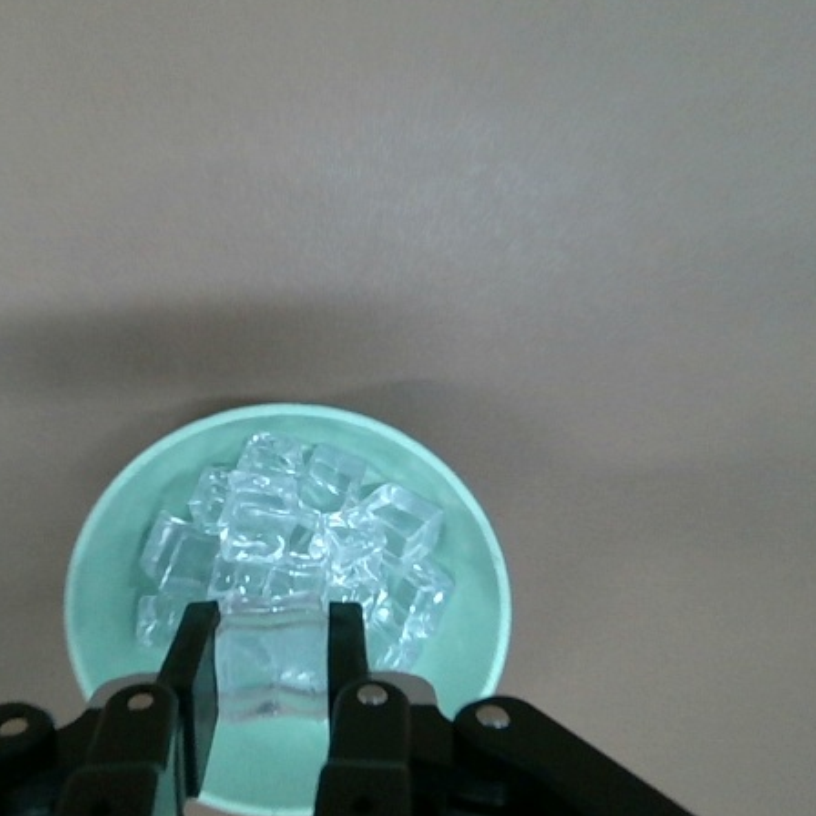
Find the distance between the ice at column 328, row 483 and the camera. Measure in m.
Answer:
I'd estimate 0.235 meters.
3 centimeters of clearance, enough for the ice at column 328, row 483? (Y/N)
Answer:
Y
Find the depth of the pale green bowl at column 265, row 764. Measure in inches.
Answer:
It's 9.3 inches away.
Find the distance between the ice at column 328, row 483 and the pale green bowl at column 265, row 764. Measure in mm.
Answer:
It's about 98 millimeters.
